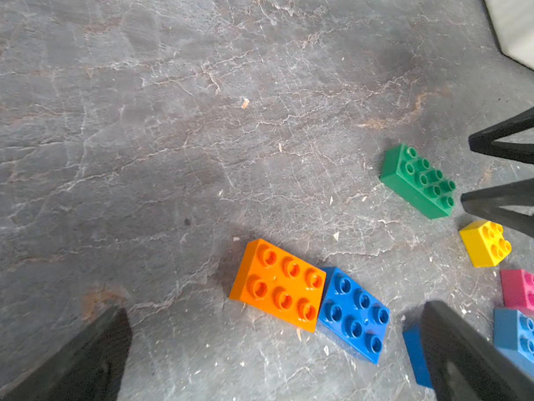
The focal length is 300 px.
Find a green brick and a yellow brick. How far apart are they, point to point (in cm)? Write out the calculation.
Green brick: pixel (418, 183), depth ≈ 24.4 cm
Yellow brick: pixel (486, 245), depth ≈ 25.9 cm
Difference across the image ≈ 8.5 cm
Depth difference = 25.9 - 24.4 = 1.5 cm
Distance = √(difference across the image² + depth difference²) = √(8.5² + 1.5²) = 8.6 cm
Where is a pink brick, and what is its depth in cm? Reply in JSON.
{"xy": [524, 288], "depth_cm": 26.4}
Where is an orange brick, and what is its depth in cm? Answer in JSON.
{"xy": [277, 284], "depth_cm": 16.3}
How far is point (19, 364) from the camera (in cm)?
12.3
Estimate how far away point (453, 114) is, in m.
0.34
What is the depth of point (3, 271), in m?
0.13
